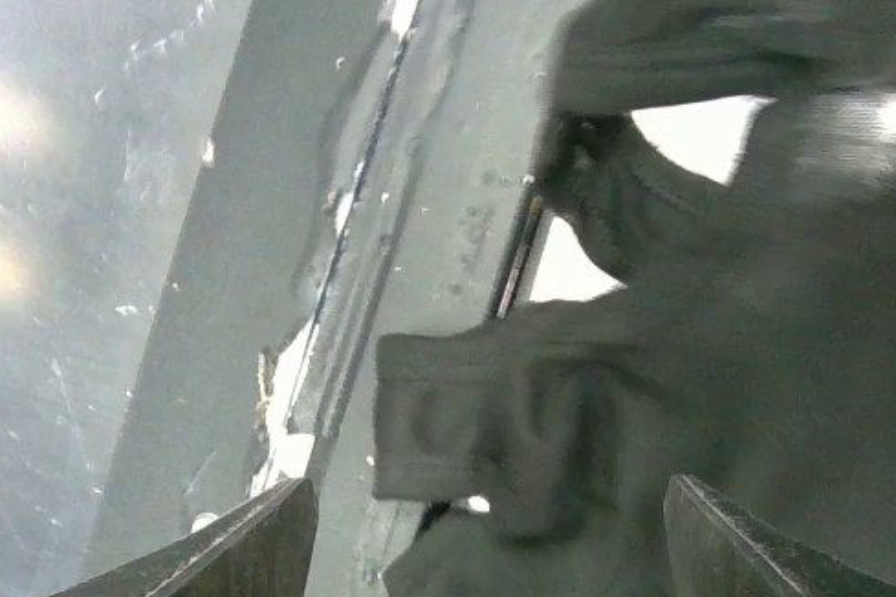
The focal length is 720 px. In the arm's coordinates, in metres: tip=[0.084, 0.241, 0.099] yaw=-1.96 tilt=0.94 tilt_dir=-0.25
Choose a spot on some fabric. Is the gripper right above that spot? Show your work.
Fabric: at (867, 367)
Spot straight below the gripper: (537, 477)
Offset right in the image ~ 0.092 m
Offset up in the image ~ 0.030 m
Image right, in the arm's axes = (cos(yaw), sin(yaw)) = (cos(-1.96), sin(-1.96)) = (-0.379, -0.925)
Image up, in the arm's axes = (-sin(yaw), cos(yaw)) = (0.925, -0.379)
Move = offset right * image right + offset up * image up = 0.092 * (-0.379, -0.925) + 0.030 * (0.925, -0.379) = (-0.007, -0.096) m
Goal = tip + move = (0.084, 0.241) + (-0.007, -0.096) = (0.077, 0.145) m
Distance to move = sqrt((-0.007)**2 + (-0.096)**2) = 0.096 m
Lined up (within 0.02 m)? 0.096 >= 0.02, so no
